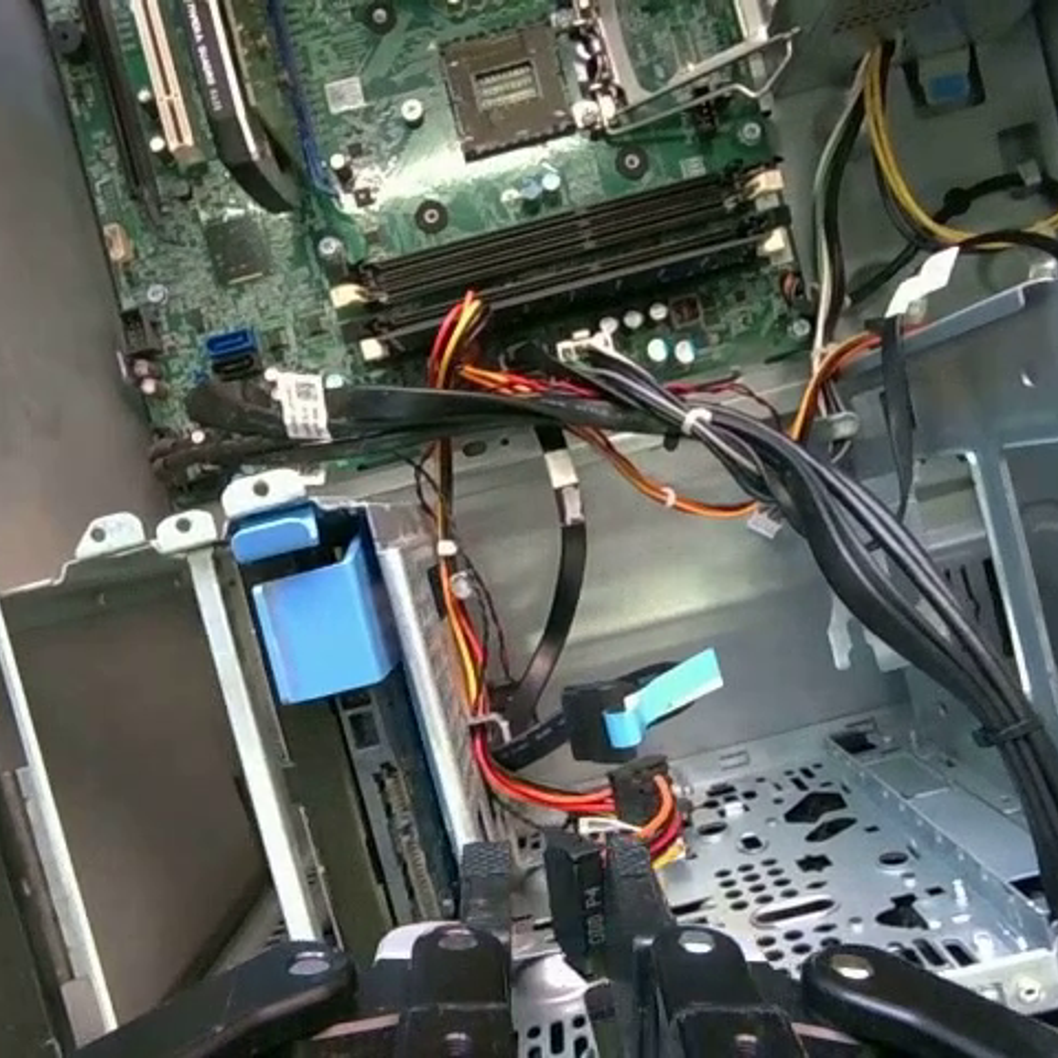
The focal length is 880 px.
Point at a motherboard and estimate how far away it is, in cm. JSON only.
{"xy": [316, 170], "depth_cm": 30.5}
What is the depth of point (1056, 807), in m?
0.193
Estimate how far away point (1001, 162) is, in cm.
31.8
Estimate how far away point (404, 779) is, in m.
0.189
